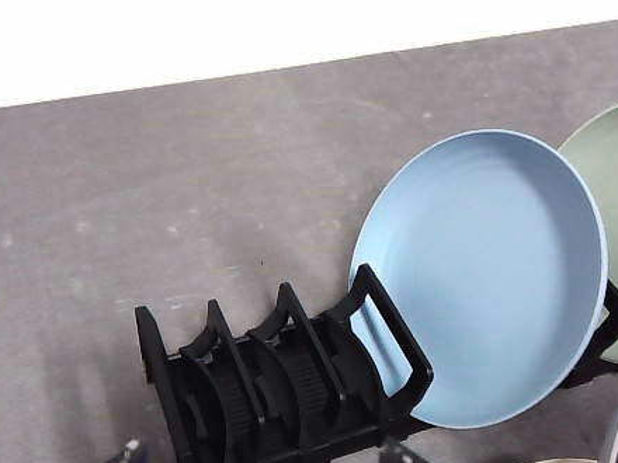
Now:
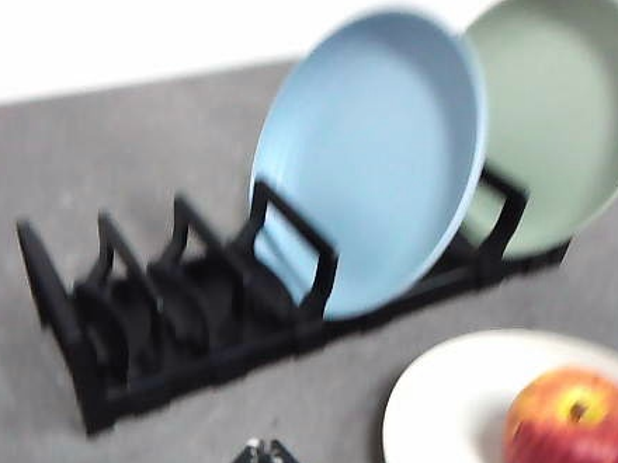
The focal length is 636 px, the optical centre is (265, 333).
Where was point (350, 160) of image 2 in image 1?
[458, 258]
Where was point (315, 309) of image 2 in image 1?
[403, 403]
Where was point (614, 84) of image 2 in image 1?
out of view
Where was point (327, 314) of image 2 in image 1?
[415, 414]
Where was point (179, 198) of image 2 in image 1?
[286, 283]
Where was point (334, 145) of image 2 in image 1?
[445, 236]
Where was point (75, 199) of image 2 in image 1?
[180, 230]
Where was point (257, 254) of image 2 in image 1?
[353, 326]
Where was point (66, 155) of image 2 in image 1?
[174, 171]
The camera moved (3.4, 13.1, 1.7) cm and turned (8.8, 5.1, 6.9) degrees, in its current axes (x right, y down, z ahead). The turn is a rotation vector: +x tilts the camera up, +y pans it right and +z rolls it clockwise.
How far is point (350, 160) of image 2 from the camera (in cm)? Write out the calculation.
In image 1: (458, 258)
Lens distortion: small
With the camera's turn undone = (458, 258) rotated by (-8.8, -5.1, -6.9) degrees = (392, 338)
Parallax in y = 338 - 160 = 178 px
Pixels from centre = 338 - 333 = 5 px
Depth = (focal length · move down - pixels from centre · move ahead) / parallax = (636 · 13.1 - 5 · 1.7) / 178 = (8331.6 - 8.5) / 178 = 8323.1 / 178 = 46.8 cm
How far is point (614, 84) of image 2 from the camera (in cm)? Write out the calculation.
In image 1: out of view, so can't triangulate
Estimated depth ≈ 45.7 cm
